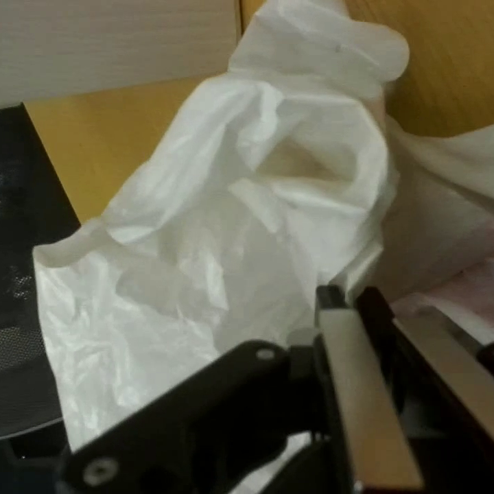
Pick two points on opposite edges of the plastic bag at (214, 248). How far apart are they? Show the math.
Real span ≈ 18.9 cm
Endpoints: (62, 410), (406, 45)
Span in the image = √((406 − 62)² + (410 − 45)²) = 502 px
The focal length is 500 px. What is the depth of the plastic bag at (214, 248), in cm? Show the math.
Depth = focal length × real span / span in the image = 500 × 18.9 / 502 = 18.8 cm
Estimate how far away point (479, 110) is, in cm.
17.5
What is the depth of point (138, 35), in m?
0.228
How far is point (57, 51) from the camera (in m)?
0.206
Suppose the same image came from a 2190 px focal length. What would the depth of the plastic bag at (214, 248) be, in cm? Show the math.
Depth = focal length × real span / span in the image = 2190 × 18.9 / 502 = 82.5 cm
